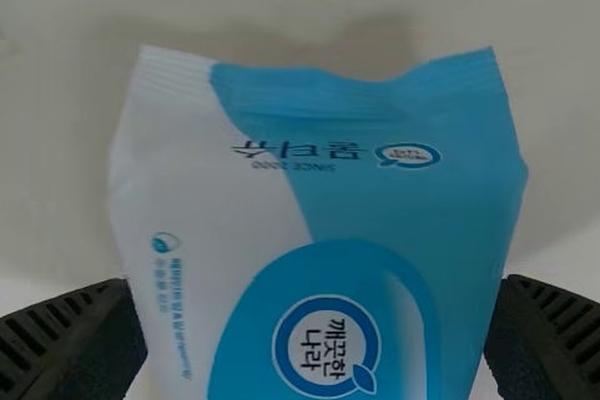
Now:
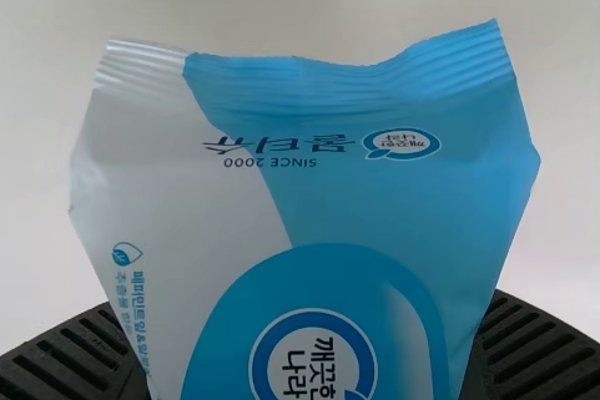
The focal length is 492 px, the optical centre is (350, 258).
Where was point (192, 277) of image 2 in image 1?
moved
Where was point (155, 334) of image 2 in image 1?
moved
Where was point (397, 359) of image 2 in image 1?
moved
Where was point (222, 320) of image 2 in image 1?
moved
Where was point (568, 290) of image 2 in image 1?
out of view
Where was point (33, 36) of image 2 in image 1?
out of view
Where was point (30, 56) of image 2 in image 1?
out of view
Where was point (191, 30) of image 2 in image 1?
out of view
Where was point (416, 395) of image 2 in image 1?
moved
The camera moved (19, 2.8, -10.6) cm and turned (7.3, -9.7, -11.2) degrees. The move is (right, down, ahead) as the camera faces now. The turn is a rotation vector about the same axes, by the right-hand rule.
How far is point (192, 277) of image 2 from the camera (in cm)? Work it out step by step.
In image 1: it moved, so can't triangulate
Depth by eye ≈ 7.8 cm
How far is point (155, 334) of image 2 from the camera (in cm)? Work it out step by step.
In image 1: it moved, so can't triangulate
Depth by eye ≈ 7.8 cm
